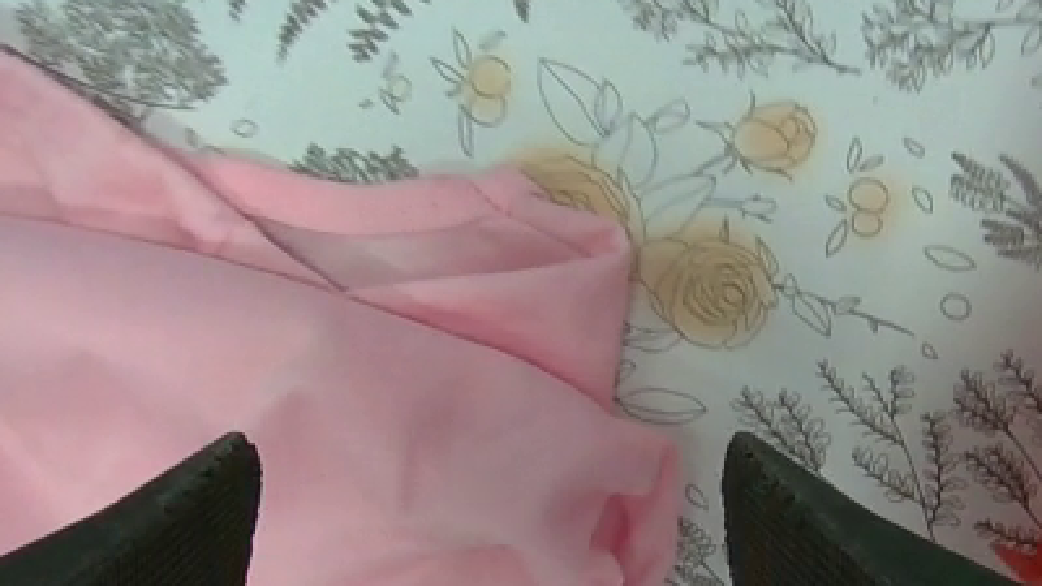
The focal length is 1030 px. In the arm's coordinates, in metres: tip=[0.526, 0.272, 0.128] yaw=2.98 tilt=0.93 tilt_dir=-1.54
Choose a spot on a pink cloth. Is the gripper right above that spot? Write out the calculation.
Pink cloth: pixel (82, 300)
Where the gripper would land: (588, 421)
Offset right in the picture ≈ -0.124 m
Offset up in the picture ≈ 0.028 m
Picture right, in the arm's axes = (cos(yaw), sin(yaw)) = (cos(2.98), sin(2.98)) = (-0.987, 0.161)
Picture up, in the arm's axes = (-sin(yaw), cos(yaw)) = (-0.161, -0.987)
Move = offset right * picture right + offset up * picture up = -0.124 * (-0.987, 0.161) + 0.028 * (-0.161, -0.987) = (0.118, -0.048) m
Goal = tip + move = (0.526, 0.272) + (0.118, -0.048) = (0.644, 0.224) m
Length of the move = sqrt(0.118^2 + (-0.048)^2) = 0.127 m
Lined up (within 0.02 m)? 0.127 >= 0.02, so no
